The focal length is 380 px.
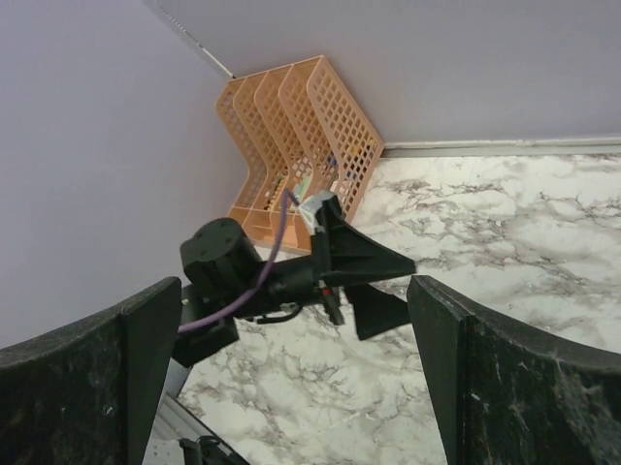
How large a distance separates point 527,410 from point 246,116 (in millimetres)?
902

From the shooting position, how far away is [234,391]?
821mm

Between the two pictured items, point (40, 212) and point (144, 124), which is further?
point (144, 124)

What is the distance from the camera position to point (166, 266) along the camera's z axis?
904mm

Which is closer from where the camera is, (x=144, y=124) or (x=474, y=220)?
(x=474, y=220)

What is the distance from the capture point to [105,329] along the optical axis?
3.68 inches

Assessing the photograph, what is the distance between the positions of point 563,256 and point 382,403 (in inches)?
14.34

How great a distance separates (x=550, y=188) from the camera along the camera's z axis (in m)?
0.635

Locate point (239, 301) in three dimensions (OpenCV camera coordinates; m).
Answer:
(-0.078, 0.073, 0.410)

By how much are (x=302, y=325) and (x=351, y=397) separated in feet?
0.620

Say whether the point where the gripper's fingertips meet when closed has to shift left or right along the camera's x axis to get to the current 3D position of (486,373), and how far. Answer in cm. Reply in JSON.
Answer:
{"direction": "right", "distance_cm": 4.6}

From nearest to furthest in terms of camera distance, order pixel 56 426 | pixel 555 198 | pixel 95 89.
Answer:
pixel 56 426 → pixel 555 198 → pixel 95 89

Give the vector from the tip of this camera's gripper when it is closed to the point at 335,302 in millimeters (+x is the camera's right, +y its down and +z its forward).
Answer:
(30, 51, 239)

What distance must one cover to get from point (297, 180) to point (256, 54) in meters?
0.299

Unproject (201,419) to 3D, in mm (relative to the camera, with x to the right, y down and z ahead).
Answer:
(-245, 410, 837)

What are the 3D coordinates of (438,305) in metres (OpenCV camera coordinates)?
(0.038, 0.022, 0.115)

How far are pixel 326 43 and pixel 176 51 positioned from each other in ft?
1.212

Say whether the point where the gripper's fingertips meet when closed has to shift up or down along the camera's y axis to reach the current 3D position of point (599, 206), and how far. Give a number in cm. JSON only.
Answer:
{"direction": "up", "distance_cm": 6.0}

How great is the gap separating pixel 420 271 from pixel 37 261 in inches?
28.41

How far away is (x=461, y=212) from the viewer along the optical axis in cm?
71.1

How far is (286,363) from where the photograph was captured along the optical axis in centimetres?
77.5

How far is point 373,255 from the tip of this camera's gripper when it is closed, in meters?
0.227

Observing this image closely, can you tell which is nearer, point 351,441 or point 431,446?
point 431,446

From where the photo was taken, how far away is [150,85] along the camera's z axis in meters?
0.829

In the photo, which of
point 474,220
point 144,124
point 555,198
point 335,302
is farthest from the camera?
point 144,124

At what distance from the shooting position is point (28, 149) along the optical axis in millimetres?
688

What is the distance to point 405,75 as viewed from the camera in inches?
27.57
